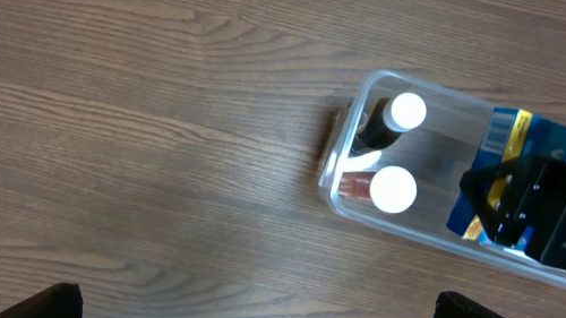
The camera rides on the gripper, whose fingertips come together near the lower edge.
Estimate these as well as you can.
In the gripper's forward direction, the gap from the tips to the container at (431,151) measures 31.7 cm.
To bring the tool in line with the container, nudge it right.
